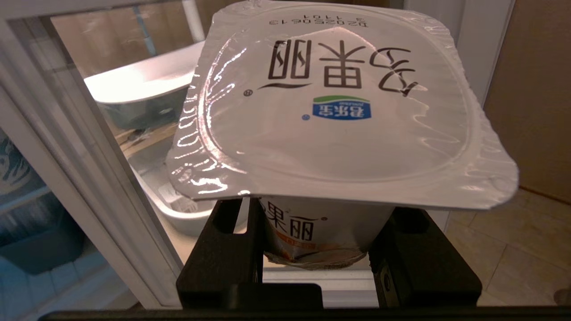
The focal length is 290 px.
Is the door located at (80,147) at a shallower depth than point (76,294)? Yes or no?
yes
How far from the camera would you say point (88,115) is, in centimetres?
24.6 cm
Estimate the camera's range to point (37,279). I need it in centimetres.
42.7 cm
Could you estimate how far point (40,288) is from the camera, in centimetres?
41.4 cm
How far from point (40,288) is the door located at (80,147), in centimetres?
31.1 cm
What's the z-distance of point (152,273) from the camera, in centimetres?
35.0 cm
